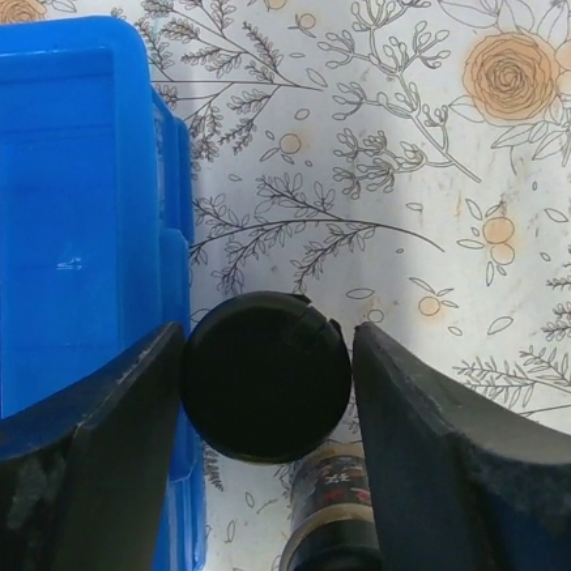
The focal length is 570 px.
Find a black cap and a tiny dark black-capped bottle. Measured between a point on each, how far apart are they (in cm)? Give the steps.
Black cap: pixel (265, 384), depth ≈ 13.2 cm
Tiny dark black-capped bottle: pixel (331, 544), depth ≈ 13.7 cm
Gap in the image plane ≈ 4.3 cm
Depth gap = 13.7 - 13.2 = 0.5 cm
Total distance = √(gap in the image plane² + depth gap²) = √(4.3² + 0.5²) = 4.3 cm
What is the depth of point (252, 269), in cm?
24.1
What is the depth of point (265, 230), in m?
0.241
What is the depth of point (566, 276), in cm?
23.0
